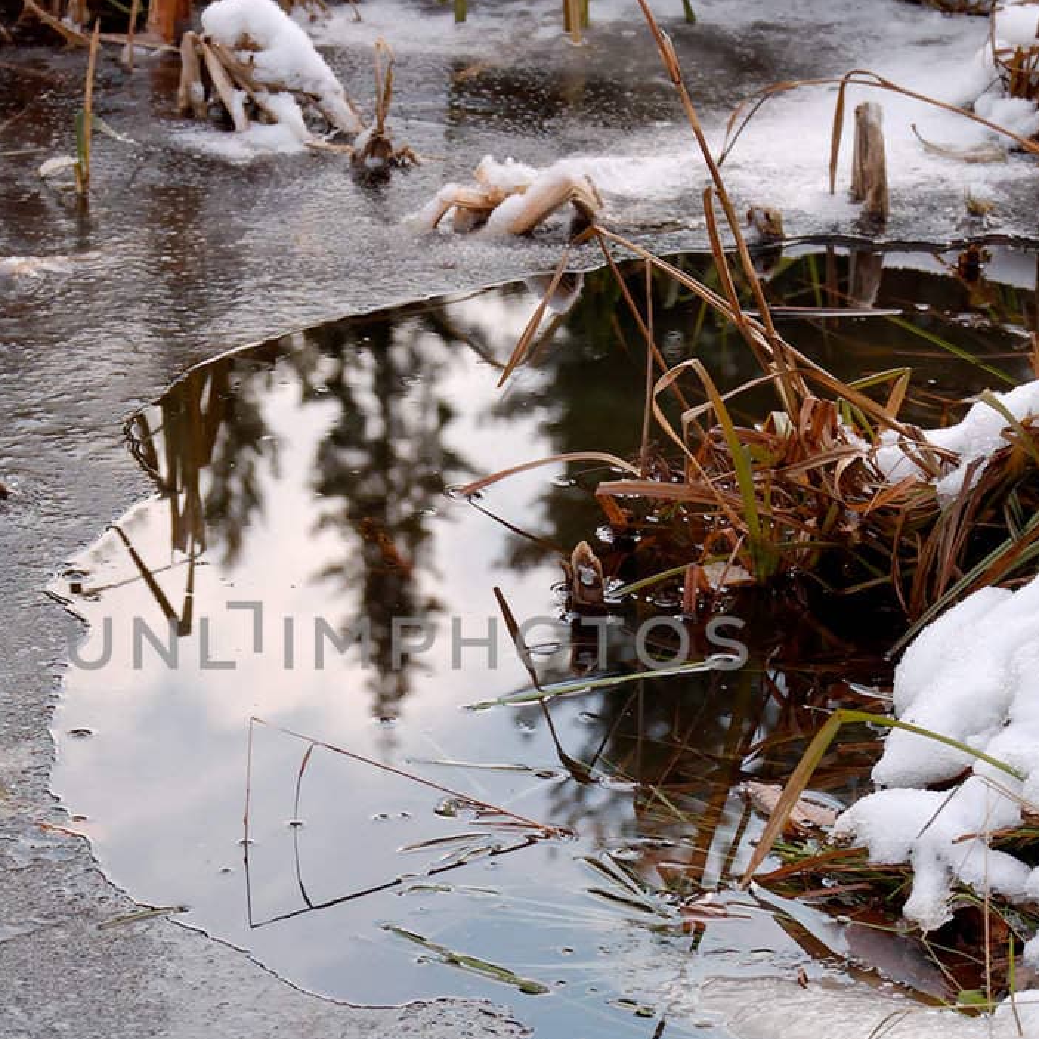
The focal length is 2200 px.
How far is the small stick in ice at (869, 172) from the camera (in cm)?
435.5
